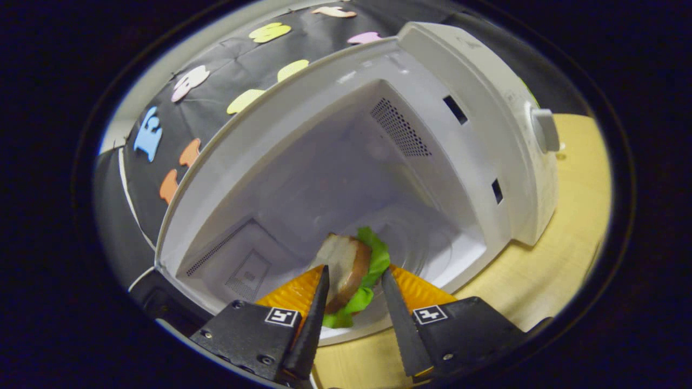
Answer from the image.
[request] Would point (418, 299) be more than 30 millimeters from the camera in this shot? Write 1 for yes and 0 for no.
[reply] 1
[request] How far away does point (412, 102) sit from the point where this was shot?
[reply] 78 millimeters
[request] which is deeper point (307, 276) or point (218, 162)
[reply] Point (307, 276)
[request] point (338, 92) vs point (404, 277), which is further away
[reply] Point (404, 277)
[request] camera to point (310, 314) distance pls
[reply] 68 millimeters
